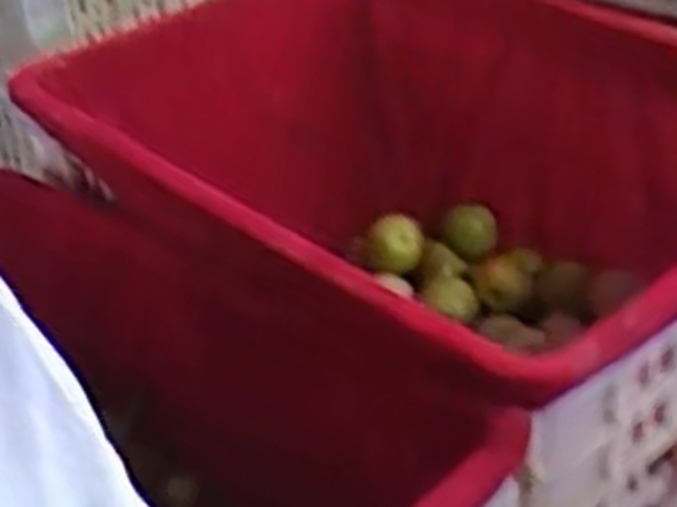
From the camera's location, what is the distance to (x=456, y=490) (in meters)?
0.519

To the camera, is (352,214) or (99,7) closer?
(352,214)

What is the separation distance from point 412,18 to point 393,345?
0.359 meters

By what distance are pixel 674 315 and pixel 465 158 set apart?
382mm

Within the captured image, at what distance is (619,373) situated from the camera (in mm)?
582

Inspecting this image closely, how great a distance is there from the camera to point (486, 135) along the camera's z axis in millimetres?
937

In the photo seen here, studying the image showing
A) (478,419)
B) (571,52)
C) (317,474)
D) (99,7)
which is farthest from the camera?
(99,7)

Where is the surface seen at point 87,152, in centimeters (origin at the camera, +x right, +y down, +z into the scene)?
(-14.9, -6.0, 74.4)

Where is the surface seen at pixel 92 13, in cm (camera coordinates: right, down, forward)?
(-27.5, -26.8, 139.9)

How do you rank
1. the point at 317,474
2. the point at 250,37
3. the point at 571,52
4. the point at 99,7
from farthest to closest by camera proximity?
the point at 99,7 → the point at 250,37 → the point at 571,52 → the point at 317,474

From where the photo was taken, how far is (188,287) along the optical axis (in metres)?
0.680

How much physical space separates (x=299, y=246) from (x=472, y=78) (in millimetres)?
311

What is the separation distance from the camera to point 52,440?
0.747 feet

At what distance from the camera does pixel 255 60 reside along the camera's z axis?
91.4cm

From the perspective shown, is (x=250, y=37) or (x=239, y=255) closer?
(x=239, y=255)

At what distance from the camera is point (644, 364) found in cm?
60.5

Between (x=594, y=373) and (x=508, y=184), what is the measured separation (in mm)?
410

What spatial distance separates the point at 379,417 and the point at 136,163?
215 mm

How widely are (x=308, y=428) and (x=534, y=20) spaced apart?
331 mm

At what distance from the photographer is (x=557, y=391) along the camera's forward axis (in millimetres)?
555

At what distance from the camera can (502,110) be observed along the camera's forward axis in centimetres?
90.7

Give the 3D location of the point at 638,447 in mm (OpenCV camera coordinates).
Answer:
(157, 102, 654)

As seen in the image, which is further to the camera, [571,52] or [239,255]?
[571,52]
